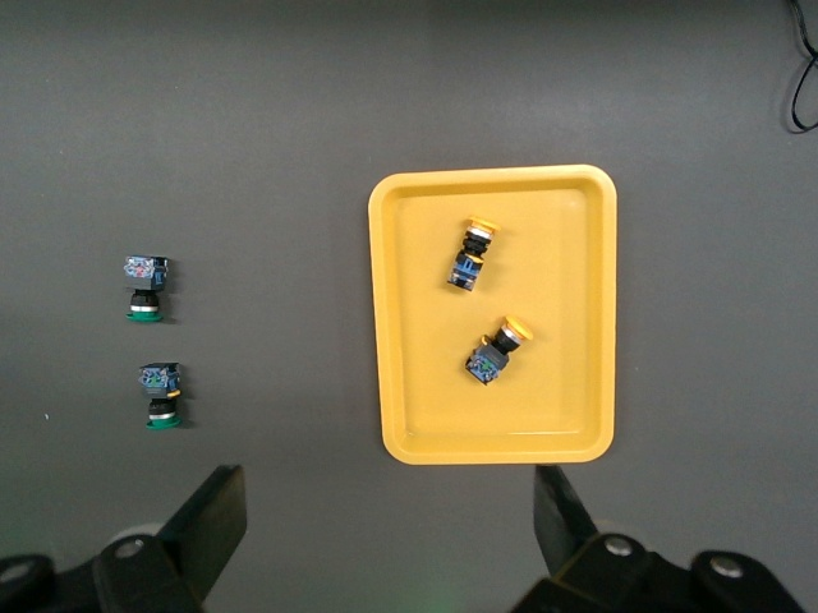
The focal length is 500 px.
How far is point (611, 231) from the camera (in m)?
0.53
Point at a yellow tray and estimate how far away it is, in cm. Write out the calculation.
Pixel: (550, 268)
Opposite edges: (492, 170), (492, 462)
Size in the image = 462 − 170 = 292 px
Physical size ≈ 33.3 cm
Depth = focal length × physical size ÷ size in the image = 500 × 33.3 ÷ 292 = 57.0 cm
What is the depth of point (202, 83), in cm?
56.1
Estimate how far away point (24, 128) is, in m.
0.58
